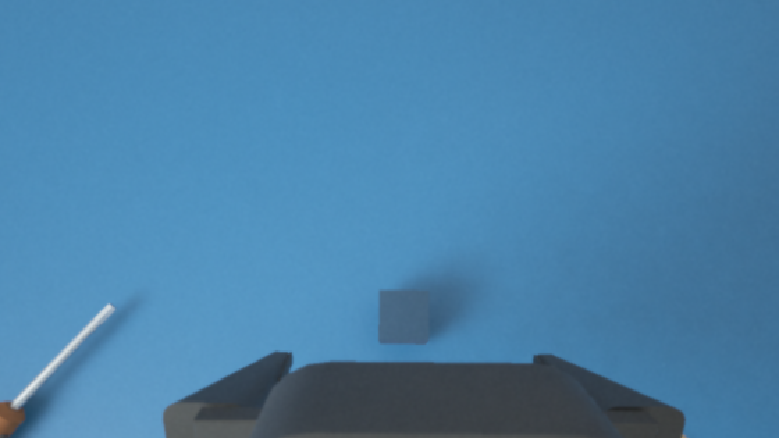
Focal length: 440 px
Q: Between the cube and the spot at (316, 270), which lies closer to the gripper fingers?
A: cube
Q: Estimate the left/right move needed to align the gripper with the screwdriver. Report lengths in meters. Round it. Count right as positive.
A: -0.18
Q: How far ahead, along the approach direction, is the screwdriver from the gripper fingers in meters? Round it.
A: 0.03
